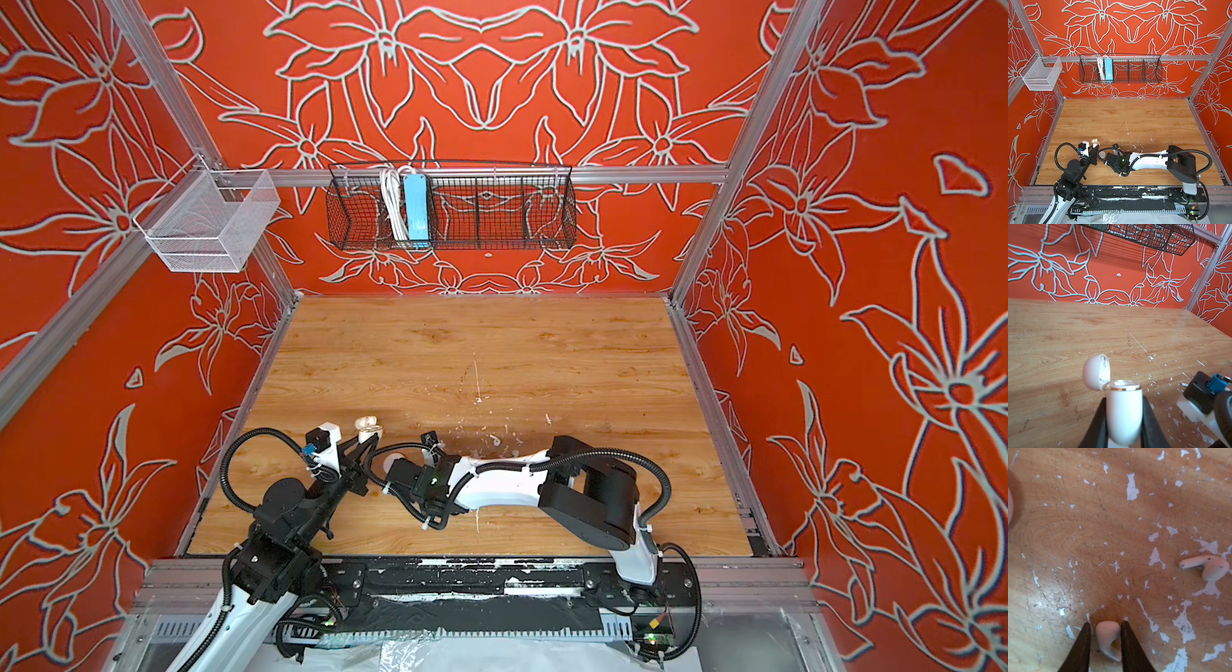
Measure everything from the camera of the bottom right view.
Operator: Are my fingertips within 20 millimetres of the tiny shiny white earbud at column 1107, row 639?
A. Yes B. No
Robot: A
